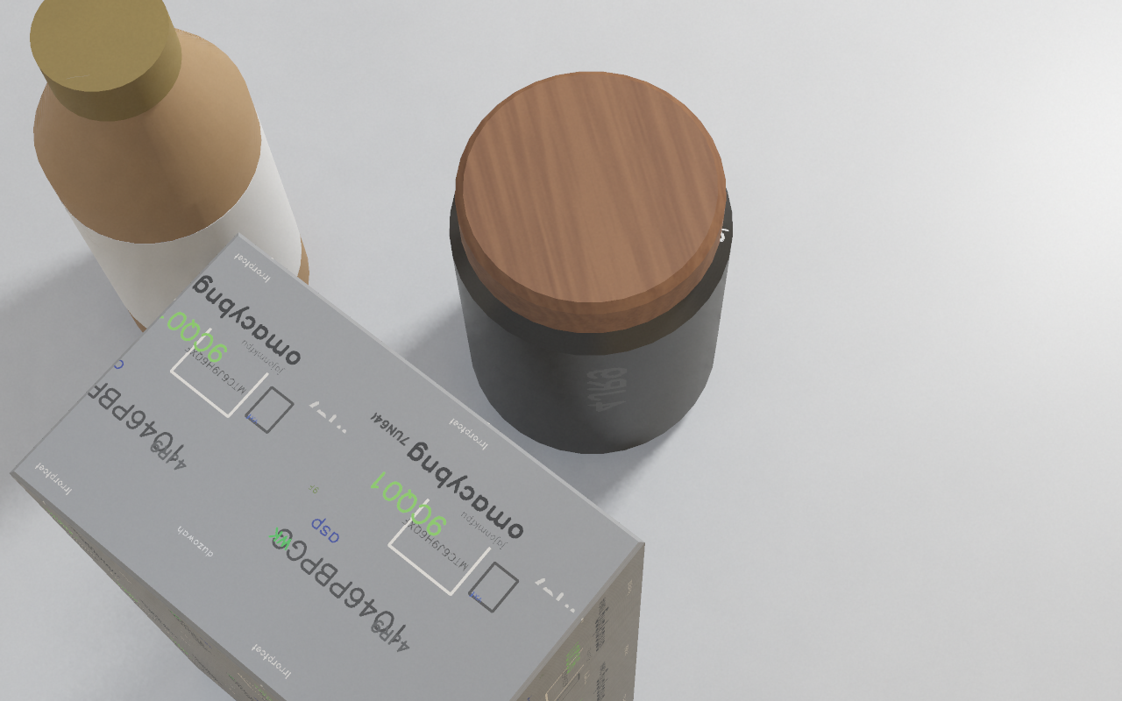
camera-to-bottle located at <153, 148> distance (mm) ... 413
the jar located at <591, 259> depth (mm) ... 411
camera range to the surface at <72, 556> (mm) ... 489
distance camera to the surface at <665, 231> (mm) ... 413
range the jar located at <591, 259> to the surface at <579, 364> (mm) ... 30
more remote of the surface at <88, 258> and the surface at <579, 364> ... surface at <88, 258>
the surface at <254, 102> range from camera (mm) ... 539
